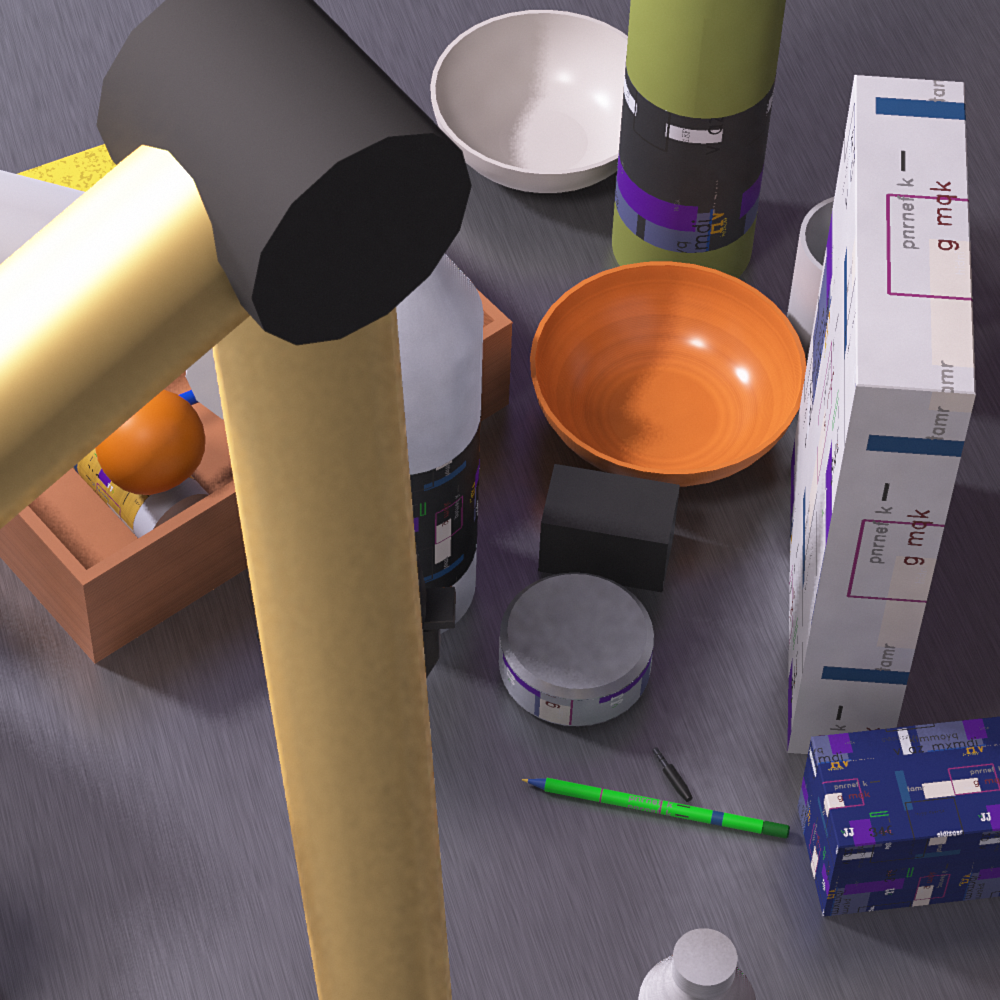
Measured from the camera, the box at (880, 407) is 5 ft away.
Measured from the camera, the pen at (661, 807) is 5 ft away.
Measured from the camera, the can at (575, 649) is 5 ft away.
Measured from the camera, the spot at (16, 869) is 5 ft away.
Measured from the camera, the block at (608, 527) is 5 ft away.
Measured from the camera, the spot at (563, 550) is 6 ft away.
